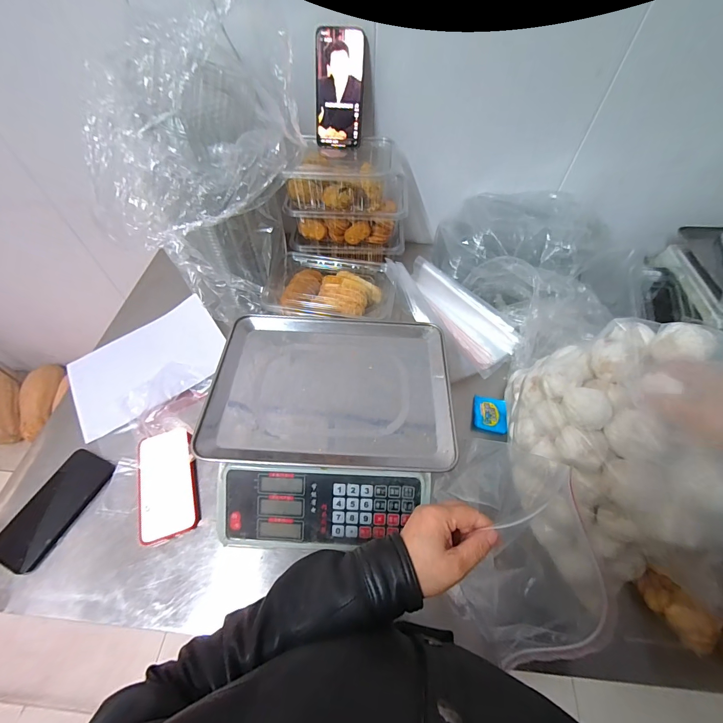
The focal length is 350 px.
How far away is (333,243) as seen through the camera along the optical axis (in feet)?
2.377

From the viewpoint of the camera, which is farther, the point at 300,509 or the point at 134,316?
the point at 134,316

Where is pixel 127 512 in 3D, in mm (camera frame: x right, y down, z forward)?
(-341, 221, 504)

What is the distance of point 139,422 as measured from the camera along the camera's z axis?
56.7 cm

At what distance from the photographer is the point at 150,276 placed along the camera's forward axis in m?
0.777

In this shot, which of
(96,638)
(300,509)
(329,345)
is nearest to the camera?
(300,509)

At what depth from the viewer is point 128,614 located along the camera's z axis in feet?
1.429

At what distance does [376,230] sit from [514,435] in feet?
1.513

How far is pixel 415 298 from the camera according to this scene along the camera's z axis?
64.3cm

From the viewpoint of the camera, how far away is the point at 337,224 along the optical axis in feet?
2.242

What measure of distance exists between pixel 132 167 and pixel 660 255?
1.002 metres

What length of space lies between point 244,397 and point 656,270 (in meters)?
0.854

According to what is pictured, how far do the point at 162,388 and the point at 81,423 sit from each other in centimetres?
13.7

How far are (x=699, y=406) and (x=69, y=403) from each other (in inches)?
33.51

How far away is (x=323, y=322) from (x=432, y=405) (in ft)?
0.707

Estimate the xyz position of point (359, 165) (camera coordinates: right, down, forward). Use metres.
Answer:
(-0.003, -0.374, 0.659)

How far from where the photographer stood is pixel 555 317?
56.1cm

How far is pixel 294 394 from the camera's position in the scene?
48.5cm

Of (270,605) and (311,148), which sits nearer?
(270,605)

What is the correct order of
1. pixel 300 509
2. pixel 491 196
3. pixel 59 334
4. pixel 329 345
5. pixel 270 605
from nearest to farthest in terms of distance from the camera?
pixel 270 605 → pixel 300 509 → pixel 329 345 → pixel 491 196 → pixel 59 334

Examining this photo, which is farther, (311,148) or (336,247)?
(336,247)

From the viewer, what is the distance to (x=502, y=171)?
2.416ft

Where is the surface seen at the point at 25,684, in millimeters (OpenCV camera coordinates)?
(-905, 872, 931)
